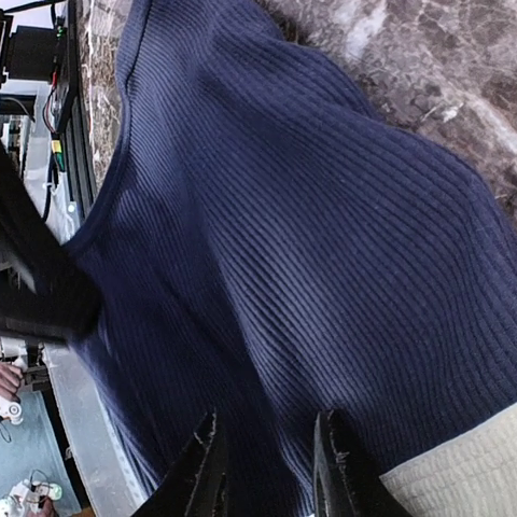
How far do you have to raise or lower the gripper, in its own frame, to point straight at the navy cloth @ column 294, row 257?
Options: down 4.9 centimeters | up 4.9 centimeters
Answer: up 4.9 centimeters
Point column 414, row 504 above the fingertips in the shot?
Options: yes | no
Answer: no
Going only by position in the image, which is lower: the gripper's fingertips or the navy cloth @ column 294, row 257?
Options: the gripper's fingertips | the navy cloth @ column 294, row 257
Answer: the gripper's fingertips
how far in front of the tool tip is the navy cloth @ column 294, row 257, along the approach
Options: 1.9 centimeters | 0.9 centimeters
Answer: 1.9 centimeters
